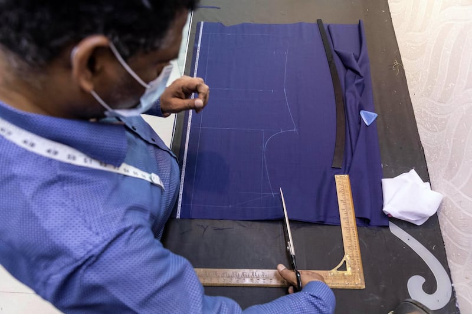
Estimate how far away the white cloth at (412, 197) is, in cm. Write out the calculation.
Edge pixels: (382, 197), (443, 197)
Real size: about 22.1 cm
Size in pixels = 443 - 382 = 61 px
Focal length: about 270 px
Depth = focal length * real size / size in pixels = 270 * 22.1 / 61 = 97.8 cm
